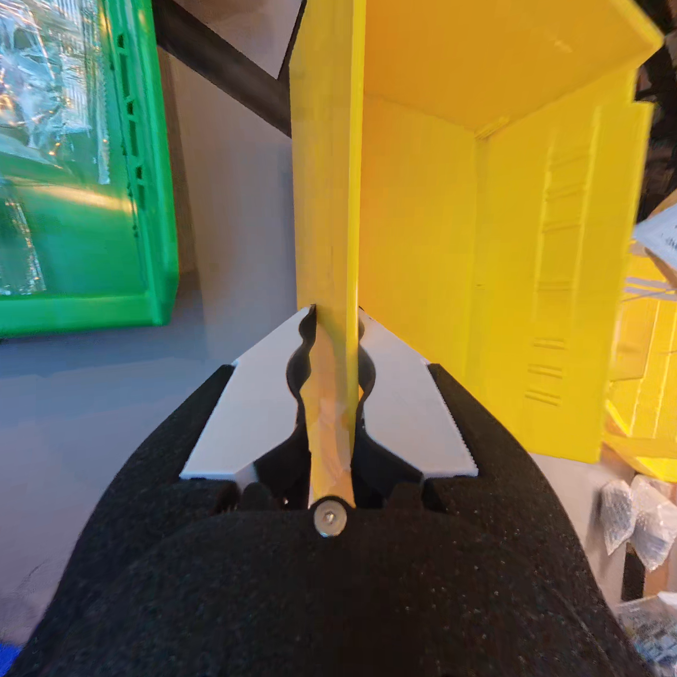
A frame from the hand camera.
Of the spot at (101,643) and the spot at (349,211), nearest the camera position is the spot at (101,643).
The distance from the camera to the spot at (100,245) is 157 mm.
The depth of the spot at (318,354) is 144 mm.
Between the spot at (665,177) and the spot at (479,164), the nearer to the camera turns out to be the spot at (479,164).
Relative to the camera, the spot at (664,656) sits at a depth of 235 mm.
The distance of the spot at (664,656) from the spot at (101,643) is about 422 mm.
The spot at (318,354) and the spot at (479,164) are 211 mm apart.
